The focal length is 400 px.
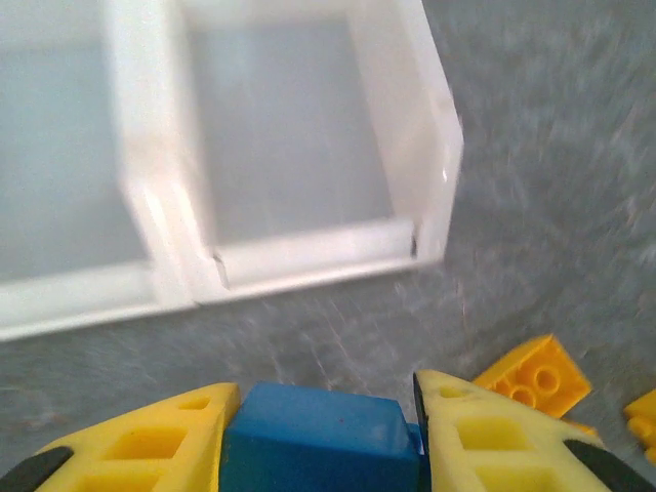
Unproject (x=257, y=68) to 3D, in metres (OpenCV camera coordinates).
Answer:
(-0.040, -0.109, 0.244)

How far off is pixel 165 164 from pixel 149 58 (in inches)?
1.77

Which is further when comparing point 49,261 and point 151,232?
point 49,261

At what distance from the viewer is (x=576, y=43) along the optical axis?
0.270m

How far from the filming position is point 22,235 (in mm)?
212

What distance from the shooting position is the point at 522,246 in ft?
0.770

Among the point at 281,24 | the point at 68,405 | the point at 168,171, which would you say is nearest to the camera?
the point at 168,171

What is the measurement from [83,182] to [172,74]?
0.100 m

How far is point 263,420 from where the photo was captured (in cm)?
7.9

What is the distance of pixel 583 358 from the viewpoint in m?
0.223

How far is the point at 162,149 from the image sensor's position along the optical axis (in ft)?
0.482

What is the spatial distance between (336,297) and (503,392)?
9.5 cm

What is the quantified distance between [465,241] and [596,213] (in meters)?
0.086

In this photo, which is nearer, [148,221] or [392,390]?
[148,221]

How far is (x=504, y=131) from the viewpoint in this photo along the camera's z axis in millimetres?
251

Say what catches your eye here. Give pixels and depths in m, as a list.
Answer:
- held blue brick [319,446]: 0.073 m
- grey table [543,205]: 0.242 m

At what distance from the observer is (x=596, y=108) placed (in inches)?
10.23

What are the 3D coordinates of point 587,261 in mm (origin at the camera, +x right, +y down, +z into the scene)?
(156, 9, 236)
